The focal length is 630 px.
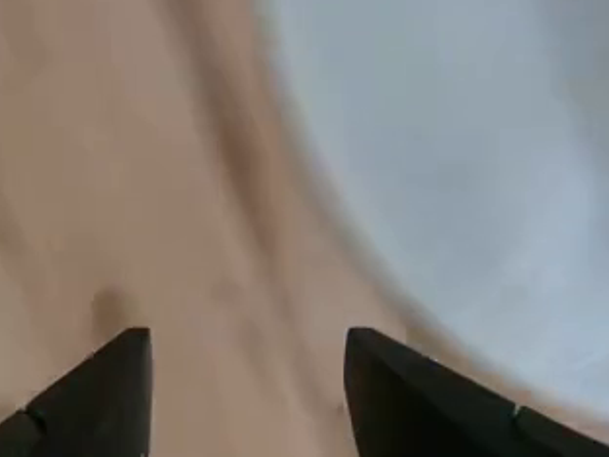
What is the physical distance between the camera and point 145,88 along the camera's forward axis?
23.7 centimetres

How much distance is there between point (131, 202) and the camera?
24.5 centimetres

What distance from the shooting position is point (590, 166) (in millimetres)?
244

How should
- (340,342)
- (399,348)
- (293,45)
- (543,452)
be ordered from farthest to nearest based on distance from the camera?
(340,342) > (293,45) > (399,348) > (543,452)

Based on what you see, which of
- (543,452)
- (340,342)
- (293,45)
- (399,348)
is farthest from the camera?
(340,342)

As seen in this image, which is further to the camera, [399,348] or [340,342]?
[340,342]

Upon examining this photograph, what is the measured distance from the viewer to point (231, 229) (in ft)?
0.81

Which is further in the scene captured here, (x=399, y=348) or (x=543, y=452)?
(x=399, y=348)

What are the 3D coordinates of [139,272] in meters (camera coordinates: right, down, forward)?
(-0.066, 0.018, 0.250)

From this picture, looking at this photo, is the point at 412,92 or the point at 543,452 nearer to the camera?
the point at 543,452

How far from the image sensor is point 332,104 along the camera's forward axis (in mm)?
238

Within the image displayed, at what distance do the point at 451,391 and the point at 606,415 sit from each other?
0.21 metres

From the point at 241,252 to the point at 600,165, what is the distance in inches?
5.15

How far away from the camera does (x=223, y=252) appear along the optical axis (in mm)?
249

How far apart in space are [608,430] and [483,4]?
166 mm

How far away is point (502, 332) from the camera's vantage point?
0.837ft

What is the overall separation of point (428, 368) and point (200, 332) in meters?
0.17

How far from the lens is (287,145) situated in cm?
24.1

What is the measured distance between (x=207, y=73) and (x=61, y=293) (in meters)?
0.11

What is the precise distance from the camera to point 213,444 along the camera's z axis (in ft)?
0.87

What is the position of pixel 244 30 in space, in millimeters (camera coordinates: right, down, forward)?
(-22, -72, 233)

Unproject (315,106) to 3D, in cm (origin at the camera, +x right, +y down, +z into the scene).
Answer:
(0.3, -4.4, 23.8)

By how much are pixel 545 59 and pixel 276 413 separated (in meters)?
0.17
